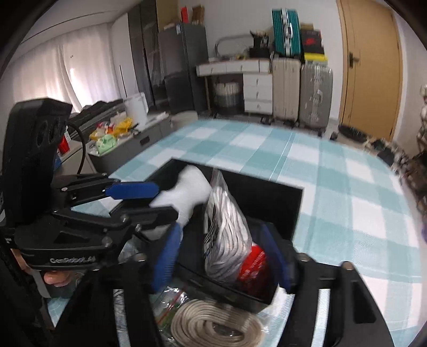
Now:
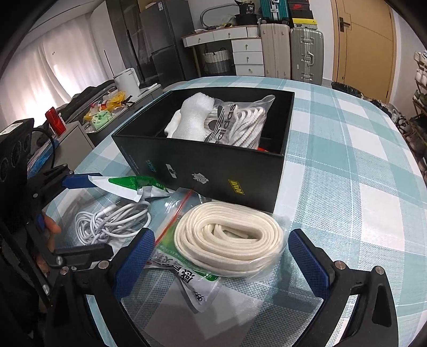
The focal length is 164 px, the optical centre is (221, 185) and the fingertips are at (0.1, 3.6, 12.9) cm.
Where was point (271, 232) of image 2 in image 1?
[253, 335]
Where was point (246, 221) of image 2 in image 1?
[233, 324]
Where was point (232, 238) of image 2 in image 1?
[220, 336]
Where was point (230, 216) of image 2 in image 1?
[219, 317]
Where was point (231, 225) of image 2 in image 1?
[220, 324]
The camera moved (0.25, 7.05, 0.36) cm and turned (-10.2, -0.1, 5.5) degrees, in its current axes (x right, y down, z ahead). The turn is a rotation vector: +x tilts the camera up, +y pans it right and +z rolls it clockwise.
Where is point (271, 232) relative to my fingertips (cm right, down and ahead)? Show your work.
In image 1: (253, 335)
Lens distortion: too large to triangulate
Estimated depth ≈ 11.1 cm
Right of the camera ≈ 3.6 cm
Down from the camera ≈ 3.4 cm
Offset = (right, down, depth) − fingertips = (3.6, 3.4, 11.1) − (0.1, 3.6, 12.9) = (3.5, -0.2, -1.8) cm
Between the fingers? maybe
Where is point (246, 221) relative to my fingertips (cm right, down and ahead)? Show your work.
In image 1: (233, 324)
Lens distortion: too large to triangulate
Estimated depth ≈ 11.8 cm
Right of the camera = (x − centre x) × depth ÷ focal length = (246 − 221) × 11.8 ÷ 164 = 1.8 cm
Down from the camera = (y − centre y) × depth ÷ focal length = (221 − 185) × 11.8 ÷ 164 = 2.6 cm
Offset = (right, down, depth) − fingertips = (1.8, 2.6, 11.8) − (0.1, 3.6, 12.9) = (1.7, -1.0, -1.1) cm
Between the fingers? maybe
